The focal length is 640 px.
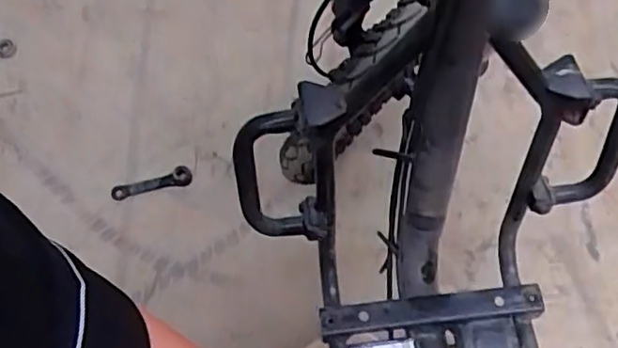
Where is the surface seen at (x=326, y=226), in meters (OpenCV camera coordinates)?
(0.017, 0.050, 0.619)

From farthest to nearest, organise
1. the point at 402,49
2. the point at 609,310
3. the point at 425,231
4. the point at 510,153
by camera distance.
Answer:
1. the point at 510,153
2. the point at 609,310
3. the point at 425,231
4. the point at 402,49

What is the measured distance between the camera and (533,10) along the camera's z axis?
1.712 feet

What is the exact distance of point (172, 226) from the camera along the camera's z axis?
0.974m

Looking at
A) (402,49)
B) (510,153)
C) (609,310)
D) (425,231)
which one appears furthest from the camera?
(510,153)

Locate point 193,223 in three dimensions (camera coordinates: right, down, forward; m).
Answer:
(-0.173, 0.074, 0.968)

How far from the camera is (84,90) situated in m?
1.035

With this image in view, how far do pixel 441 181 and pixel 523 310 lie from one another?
7.50 inches

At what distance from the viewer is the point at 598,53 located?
3.627ft

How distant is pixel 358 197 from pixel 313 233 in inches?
15.53

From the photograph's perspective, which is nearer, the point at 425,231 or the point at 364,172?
the point at 425,231

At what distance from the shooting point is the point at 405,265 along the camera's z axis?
2.190ft

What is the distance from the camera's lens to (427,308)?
665mm

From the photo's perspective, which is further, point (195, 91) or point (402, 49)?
point (195, 91)

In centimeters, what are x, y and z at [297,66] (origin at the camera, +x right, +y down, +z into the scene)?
(-1.9, -17.8, 106.3)

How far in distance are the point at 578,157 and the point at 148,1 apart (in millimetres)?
767

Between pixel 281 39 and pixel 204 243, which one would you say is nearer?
pixel 204 243

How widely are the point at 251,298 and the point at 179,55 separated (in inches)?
16.99

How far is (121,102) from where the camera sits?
1.022 meters

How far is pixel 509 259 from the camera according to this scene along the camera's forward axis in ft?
2.300

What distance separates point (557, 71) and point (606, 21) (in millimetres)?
654

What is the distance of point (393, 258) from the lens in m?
0.677

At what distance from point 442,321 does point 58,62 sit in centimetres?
74.6
